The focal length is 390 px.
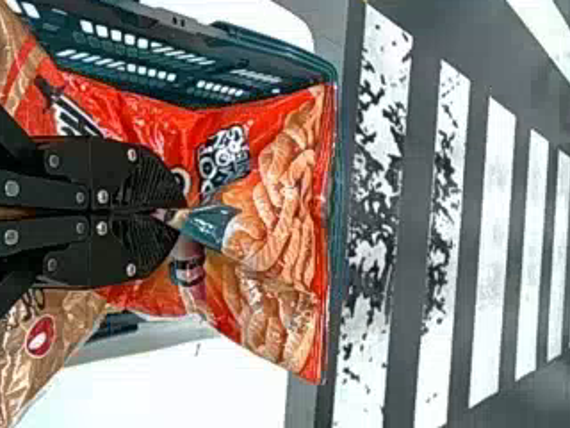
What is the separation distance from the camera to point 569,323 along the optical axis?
4.455 m

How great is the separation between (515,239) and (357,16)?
244.3 centimetres

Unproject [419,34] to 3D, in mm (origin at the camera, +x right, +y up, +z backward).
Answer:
(746, 995, -2098)

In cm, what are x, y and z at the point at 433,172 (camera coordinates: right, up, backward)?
(88.1, 24.9, -225.1)

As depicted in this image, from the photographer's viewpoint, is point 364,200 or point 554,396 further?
point 554,396

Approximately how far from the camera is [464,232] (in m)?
2.533

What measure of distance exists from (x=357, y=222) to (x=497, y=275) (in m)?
1.802

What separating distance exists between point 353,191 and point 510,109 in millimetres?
2088

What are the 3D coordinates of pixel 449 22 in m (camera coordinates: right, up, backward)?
(1.017, 1.185, -2.325)

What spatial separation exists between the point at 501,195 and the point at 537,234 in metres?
0.997

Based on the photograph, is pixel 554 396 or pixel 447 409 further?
pixel 554 396

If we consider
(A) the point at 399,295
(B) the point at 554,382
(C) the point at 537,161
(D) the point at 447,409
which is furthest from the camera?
(B) the point at 554,382

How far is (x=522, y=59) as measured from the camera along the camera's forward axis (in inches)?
125.49

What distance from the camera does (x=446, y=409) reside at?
2444mm

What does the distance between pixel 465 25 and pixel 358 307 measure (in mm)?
1985

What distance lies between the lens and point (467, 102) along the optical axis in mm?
2513

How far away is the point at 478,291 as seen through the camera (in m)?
2.717

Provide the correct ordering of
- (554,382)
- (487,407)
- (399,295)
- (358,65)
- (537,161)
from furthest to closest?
1. (554,382)
2. (537,161)
3. (487,407)
4. (399,295)
5. (358,65)

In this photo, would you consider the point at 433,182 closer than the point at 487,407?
Yes

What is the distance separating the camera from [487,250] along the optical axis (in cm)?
278.9

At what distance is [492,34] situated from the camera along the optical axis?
275.3cm

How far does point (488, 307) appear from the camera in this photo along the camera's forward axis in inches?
112.35

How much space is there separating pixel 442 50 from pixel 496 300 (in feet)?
6.280
